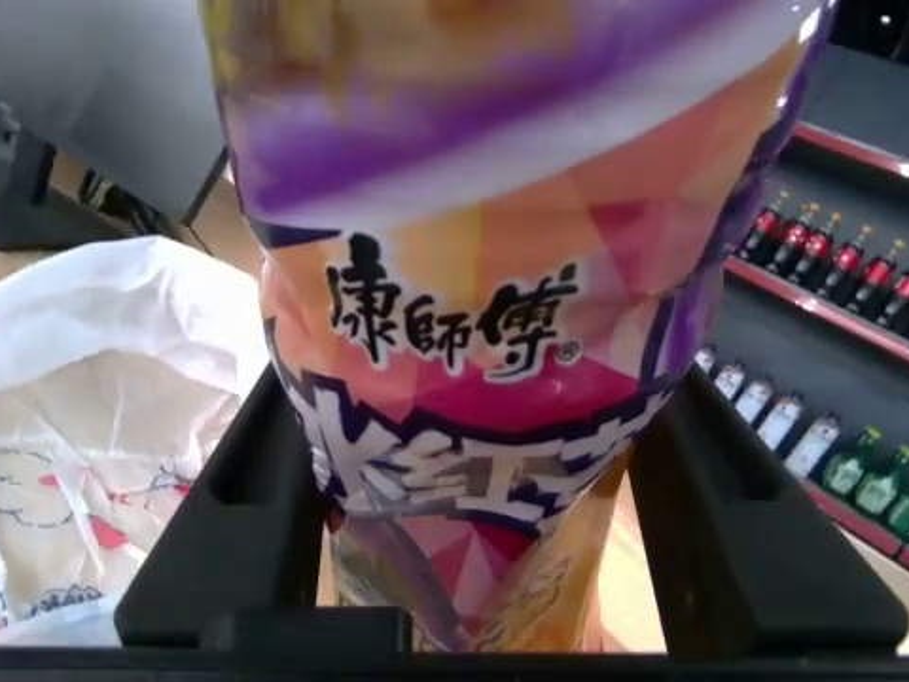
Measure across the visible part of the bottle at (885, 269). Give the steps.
True size ≈ 20.2 cm
Endpoints: (859, 314), (901, 242)
Size in the image = √((901 − 859)² + (314 − 242)²) = 83 px
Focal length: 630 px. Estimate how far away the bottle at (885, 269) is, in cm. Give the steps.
Distance from the camera = focal length × true size / size in the image = 630 × 20.2 / 83 = 153.3 cm
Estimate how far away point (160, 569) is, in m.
0.070
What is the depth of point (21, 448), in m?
0.397
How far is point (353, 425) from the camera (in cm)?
7.3
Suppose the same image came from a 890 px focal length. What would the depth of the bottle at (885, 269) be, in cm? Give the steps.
Distance from the camera = focal length × true size / size in the image = 890 × 20.2 / 83 = 216.6 cm
